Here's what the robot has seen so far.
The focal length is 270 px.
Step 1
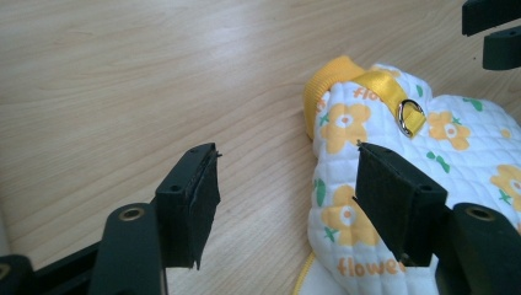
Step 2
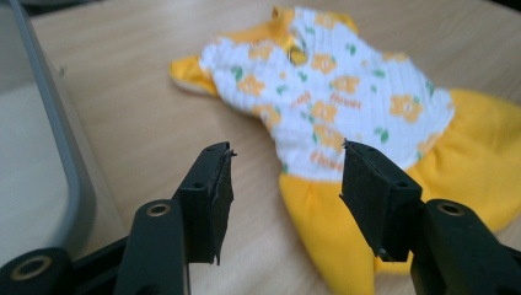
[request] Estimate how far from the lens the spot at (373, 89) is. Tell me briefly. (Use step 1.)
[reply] Measured from the camera, the spot at (373, 89) is 155mm away.
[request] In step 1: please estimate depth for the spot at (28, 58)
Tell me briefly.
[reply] The range from the camera to the spot at (28, 58) is 225mm.
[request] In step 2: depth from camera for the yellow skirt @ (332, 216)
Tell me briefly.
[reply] The distance from the camera to the yellow skirt @ (332, 216) is 173mm.
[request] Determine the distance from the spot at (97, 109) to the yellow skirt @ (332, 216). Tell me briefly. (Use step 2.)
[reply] The 3D distance between the spot at (97, 109) and the yellow skirt @ (332, 216) comes to 240mm.
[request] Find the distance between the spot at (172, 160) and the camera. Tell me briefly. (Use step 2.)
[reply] The distance between the lens and the spot at (172, 160) is 229mm.
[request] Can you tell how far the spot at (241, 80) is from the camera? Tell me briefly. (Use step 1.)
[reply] The estimated depth of the spot at (241, 80) from the camera is 236mm.
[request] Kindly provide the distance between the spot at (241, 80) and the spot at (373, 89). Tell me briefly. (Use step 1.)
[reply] The straight-line distance between the spot at (241, 80) and the spot at (373, 89) is 118mm.
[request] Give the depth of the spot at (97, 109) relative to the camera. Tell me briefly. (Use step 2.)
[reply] Seen from the camera, the spot at (97, 109) lies at a depth of 262mm.
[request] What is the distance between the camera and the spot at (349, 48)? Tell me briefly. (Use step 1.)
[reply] The depth of the spot at (349, 48) is 278mm.
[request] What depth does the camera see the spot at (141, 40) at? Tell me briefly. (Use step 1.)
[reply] Looking through the camera, the spot at (141, 40) is about 253mm away.
